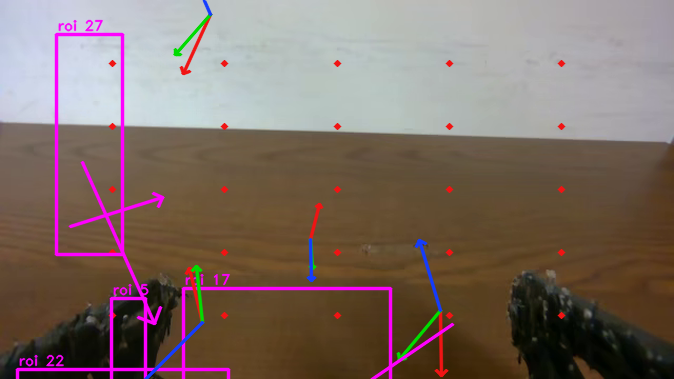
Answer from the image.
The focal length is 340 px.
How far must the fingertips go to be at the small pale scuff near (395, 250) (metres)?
The gap is 0.273 metres.

